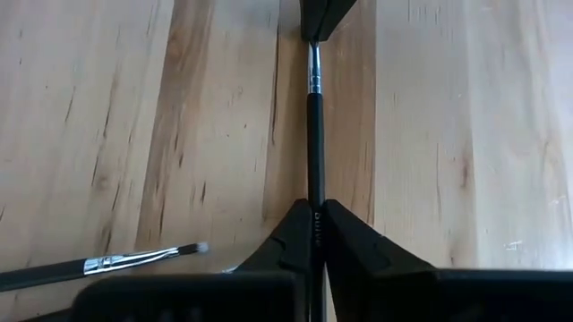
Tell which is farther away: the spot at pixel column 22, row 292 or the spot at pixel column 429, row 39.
The spot at pixel column 429, row 39
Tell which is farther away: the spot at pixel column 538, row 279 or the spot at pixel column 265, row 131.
The spot at pixel column 265, row 131
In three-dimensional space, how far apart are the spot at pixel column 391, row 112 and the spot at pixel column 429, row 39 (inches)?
Approximately 1.2 in
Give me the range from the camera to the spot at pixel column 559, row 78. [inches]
Approximately 4.2 in
